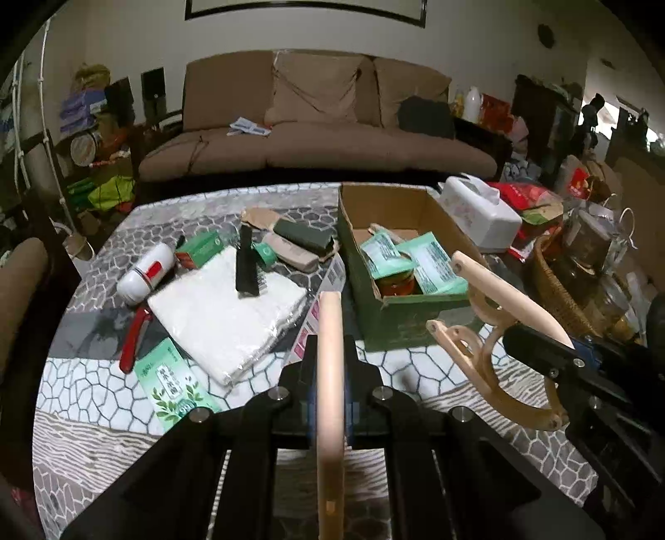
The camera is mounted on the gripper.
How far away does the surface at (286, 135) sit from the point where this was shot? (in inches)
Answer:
~40 in
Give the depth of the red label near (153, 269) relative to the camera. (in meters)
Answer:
~0.29 m
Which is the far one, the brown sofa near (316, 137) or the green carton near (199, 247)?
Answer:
the brown sofa
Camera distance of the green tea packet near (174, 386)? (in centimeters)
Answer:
~23 cm
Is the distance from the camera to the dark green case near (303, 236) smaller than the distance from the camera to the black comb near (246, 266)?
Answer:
no
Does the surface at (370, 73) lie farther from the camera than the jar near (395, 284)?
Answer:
yes
